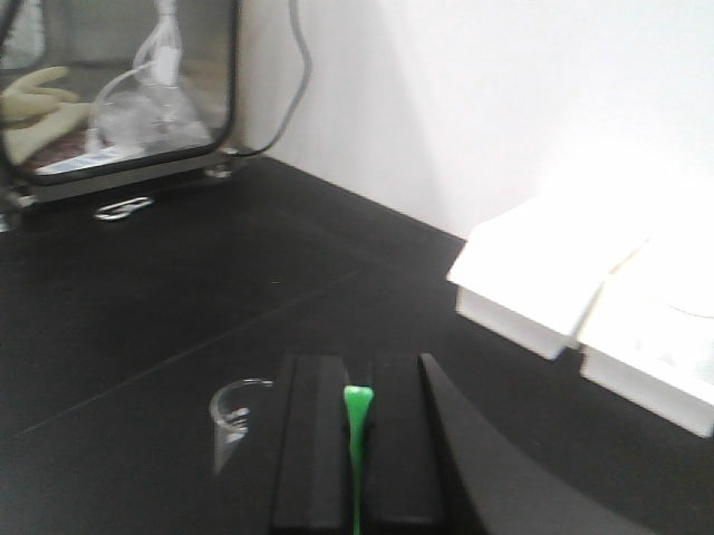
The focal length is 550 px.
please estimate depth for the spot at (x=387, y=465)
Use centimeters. about 8.2 cm
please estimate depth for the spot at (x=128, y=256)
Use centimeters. about 73.9 cm
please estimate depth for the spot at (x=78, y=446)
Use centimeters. about 46.0 cm
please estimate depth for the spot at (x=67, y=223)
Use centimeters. about 80.0 cm
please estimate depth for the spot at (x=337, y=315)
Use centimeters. about 67.0 cm
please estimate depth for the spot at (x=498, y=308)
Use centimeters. about 66.1 cm
